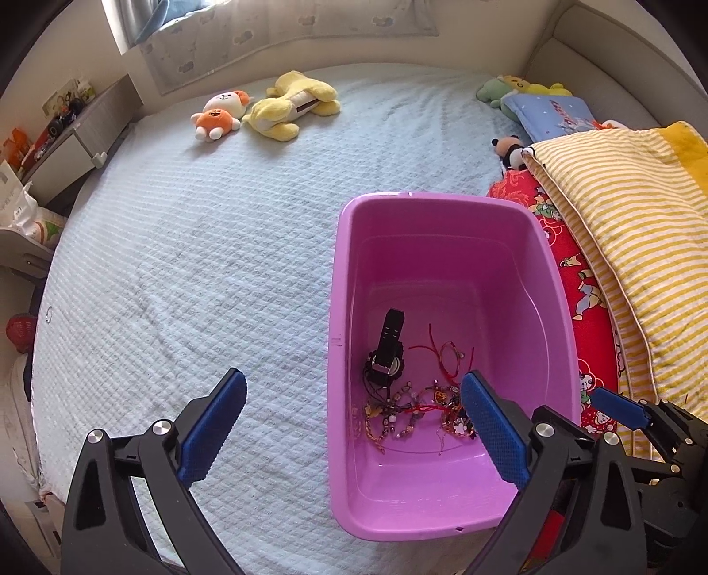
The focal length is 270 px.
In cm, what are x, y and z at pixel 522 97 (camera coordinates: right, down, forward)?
(52.4, -62.0, 55.0)

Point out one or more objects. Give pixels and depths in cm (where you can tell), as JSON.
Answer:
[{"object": "panda toy", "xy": [509, 153], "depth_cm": 54.1}, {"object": "blue pillow", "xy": [553, 113], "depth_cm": 46.8}, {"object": "white bag", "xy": [27, 217]}, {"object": "tub", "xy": [336, 354], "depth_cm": 23.1}, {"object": "shelf", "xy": [67, 146]}, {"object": "orange-and-white plush", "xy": [219, 113], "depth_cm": 56.0}]

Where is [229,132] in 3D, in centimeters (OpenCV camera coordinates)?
(-36.1, -47.5, 62.2)

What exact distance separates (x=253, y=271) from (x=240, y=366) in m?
0.169

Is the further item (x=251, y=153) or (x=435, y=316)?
(x=251, y=153)

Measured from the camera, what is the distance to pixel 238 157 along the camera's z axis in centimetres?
57.7

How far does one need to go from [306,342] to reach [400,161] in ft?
1.463

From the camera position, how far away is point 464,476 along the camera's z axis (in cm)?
29.8

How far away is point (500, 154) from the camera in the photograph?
573mm

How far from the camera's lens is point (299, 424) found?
14.52 inches

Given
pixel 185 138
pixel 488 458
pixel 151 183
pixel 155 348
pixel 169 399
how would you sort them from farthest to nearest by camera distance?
pixel 185 138 → pixel 151 183 → pixel 155 348 → pixel 169 399 → pixel 488 458

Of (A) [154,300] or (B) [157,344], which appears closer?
(B) [157,344]

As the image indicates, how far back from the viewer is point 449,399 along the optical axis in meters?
0.379

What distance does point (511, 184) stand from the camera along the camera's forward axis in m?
0.365

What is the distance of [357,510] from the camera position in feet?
0.630

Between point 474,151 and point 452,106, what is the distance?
0.241m

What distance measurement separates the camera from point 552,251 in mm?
279

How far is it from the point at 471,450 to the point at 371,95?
3.097 ft
